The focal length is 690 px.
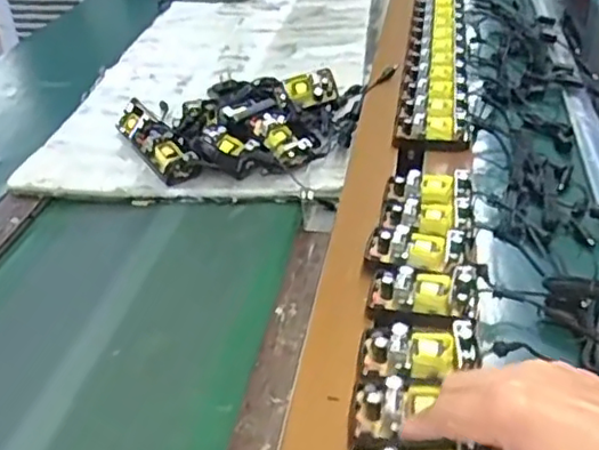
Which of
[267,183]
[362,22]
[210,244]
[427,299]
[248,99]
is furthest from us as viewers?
[362,22]

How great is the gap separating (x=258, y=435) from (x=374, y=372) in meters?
0.105

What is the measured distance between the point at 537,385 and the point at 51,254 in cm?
56.4

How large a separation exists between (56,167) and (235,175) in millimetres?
230

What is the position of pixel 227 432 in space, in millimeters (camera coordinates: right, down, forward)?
(-53, 152, 505)

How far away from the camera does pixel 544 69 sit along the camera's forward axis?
3.306 feet

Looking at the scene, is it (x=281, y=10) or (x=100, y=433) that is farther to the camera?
(x=281, y=10)

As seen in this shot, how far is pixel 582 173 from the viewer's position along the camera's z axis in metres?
0.773

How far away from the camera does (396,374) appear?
45.2 centimetres

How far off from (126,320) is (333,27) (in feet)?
2.648

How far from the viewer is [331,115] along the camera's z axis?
90.4cm

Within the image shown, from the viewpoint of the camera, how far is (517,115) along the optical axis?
2.901 feet

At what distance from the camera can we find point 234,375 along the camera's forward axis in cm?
55.1

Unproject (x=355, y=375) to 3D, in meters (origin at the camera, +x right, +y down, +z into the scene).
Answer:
(0.038, 0.102, 0.468)

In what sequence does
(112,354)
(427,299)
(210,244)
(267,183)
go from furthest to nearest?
(267,183)
(210,244)
(112,354)
(427,299)

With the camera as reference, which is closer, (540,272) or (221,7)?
(540,272)

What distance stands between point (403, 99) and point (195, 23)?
58.7cm

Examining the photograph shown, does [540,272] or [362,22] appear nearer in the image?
[540,272]

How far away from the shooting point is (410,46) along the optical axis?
0.986 metres

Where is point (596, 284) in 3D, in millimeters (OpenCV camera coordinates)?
(238, 48, 547)

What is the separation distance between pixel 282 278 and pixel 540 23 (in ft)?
2.665

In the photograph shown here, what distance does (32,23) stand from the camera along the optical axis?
2.279 meters

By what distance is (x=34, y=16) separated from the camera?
225.6 cm
